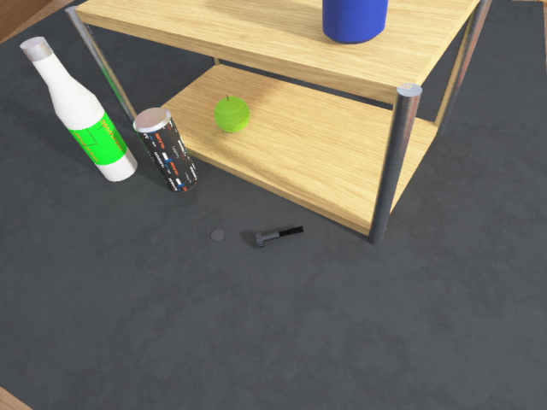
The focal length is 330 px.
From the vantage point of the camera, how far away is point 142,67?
32.30 inches

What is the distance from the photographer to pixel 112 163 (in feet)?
1.795

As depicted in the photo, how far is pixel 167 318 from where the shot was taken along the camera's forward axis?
1.350ft

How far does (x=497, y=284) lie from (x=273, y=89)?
0.503 m

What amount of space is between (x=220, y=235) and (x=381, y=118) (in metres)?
0.340

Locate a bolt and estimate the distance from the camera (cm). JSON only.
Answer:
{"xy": [275, 235], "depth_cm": 44.8}

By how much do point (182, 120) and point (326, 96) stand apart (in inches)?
11.04

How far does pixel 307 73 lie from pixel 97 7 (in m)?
0.360

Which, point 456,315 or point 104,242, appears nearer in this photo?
point 456,315

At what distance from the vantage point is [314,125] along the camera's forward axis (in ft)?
1.890

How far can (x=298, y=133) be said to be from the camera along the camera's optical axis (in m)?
0.569

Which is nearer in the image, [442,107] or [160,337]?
[160,337]

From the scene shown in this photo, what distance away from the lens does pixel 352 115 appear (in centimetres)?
58.0

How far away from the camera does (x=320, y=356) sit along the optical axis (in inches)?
14.27

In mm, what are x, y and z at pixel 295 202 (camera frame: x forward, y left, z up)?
(499, -33, 3)

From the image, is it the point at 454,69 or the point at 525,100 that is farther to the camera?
the point at 525,100

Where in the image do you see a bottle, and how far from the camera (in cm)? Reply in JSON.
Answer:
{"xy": [81, 114], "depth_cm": 47.2}

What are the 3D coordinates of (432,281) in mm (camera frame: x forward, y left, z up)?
(398, -194, -93)

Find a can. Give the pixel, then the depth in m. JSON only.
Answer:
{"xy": [166, 149], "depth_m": 0.465}

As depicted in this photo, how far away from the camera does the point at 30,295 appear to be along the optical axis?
457mm
